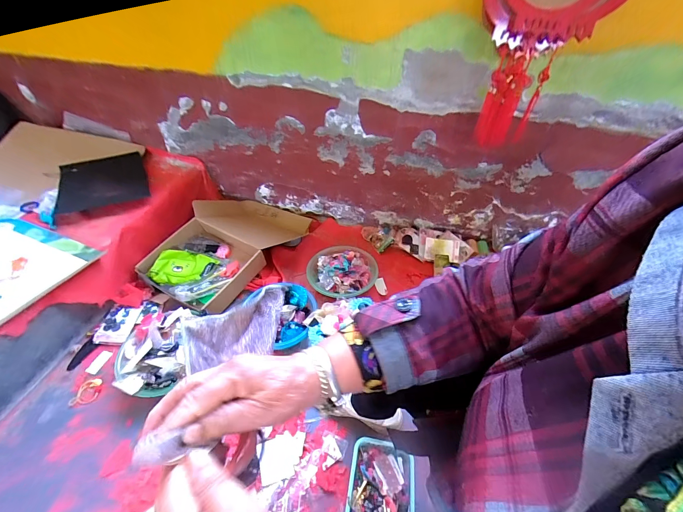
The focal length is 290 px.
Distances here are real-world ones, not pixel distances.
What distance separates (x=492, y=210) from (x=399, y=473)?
0.915 metres

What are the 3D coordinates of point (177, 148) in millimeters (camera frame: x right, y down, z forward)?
(-724, -477, 1297)

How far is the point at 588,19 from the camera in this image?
0.626 metres

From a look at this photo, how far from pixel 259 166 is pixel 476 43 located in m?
0.881

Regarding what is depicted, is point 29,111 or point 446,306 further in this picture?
point 29,111

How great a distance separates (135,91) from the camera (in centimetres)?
118.2

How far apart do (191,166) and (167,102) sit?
0.258m

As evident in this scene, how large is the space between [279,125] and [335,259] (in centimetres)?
54.7

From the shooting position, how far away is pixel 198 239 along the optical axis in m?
1.091

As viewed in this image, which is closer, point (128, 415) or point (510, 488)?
point (510, 488)

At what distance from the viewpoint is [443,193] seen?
109.5 cm

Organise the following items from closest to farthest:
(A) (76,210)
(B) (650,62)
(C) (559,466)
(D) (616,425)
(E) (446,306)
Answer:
(D) (616,425) → (C) (559,466) → (E) (446,306) → (B) (650,62) → (A) (76,210)

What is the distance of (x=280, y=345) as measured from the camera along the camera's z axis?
789 mm

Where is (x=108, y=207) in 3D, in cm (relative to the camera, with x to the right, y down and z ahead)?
(-80.2, -16.6, 100.9)

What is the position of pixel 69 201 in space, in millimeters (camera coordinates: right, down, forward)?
(-923, -184, 996)

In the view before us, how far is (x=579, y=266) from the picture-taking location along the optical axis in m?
0.187

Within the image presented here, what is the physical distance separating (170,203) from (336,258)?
0.653 meters

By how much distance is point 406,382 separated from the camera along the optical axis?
289 millimetres

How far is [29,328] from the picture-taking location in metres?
0.727

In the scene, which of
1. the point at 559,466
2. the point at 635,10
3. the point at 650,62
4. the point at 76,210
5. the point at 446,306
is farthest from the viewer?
the point at 76,210

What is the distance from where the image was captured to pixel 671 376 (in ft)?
0.373

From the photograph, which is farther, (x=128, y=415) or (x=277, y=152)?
(x=277, y=152)

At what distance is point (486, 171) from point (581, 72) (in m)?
0.333
